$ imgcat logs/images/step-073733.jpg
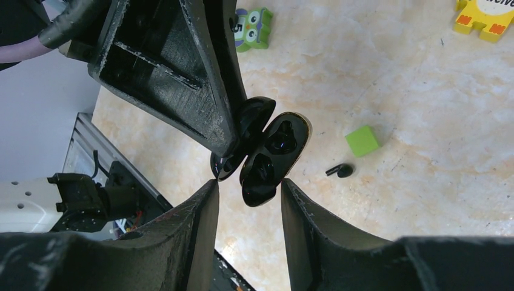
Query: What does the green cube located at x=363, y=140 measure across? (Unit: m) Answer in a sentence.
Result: To fit around the green cube located at x=363, y=140, the fingers should spread 0.026m.
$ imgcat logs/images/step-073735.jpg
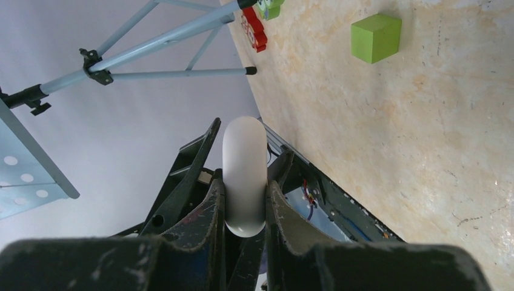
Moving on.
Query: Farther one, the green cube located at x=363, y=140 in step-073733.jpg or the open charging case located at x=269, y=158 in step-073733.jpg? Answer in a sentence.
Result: Looking at the green cube located at x=363, y=140 in step-073733.jpg and the open charging case located at x=269, y=158 in step-073733.jpg, the one further back is the green cube.
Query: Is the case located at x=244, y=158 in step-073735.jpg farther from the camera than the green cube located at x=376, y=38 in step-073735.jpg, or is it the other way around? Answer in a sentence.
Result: Given the case located at x=244, y=158 in step-073735.jpg and the green cube located at x=376, y=38 in step-073735.jpg, the farther one from the lens is the green cube.
